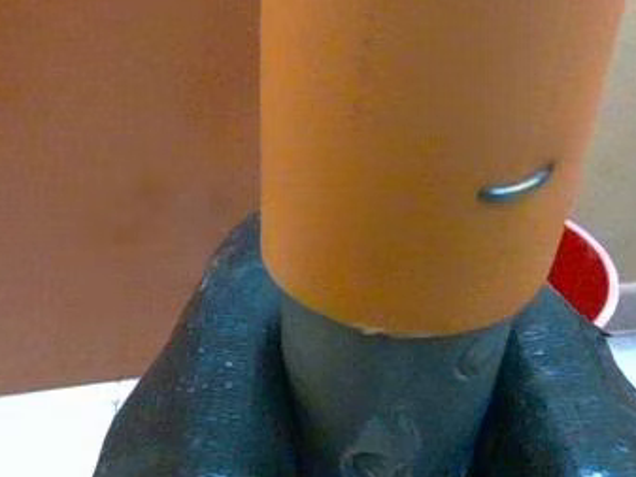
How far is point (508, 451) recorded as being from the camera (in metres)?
0.067

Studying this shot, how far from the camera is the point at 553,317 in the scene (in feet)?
0.239

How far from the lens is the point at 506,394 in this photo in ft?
0.225

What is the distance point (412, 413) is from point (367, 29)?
0.103 ft

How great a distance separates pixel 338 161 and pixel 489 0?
16 millimetres

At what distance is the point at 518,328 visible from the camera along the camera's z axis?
0.072m

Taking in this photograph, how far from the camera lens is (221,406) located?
0.203ft

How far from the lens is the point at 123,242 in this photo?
2.940 feet

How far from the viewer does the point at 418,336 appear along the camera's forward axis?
2.35 inches

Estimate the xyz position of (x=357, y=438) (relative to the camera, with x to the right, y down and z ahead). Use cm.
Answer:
(0.3, 1.7, 6.7)

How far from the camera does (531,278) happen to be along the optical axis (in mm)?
61

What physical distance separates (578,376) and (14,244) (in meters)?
0.891

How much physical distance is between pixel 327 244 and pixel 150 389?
0.021 m

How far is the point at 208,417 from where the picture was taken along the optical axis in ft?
0.200

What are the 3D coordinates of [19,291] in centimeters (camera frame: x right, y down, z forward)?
(-35.9, 6.4, 92.0)

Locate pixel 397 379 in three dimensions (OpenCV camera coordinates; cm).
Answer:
(0.6, 1.1, 6.2)

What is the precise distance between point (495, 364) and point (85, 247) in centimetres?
87.4

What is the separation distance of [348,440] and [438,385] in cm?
1.0
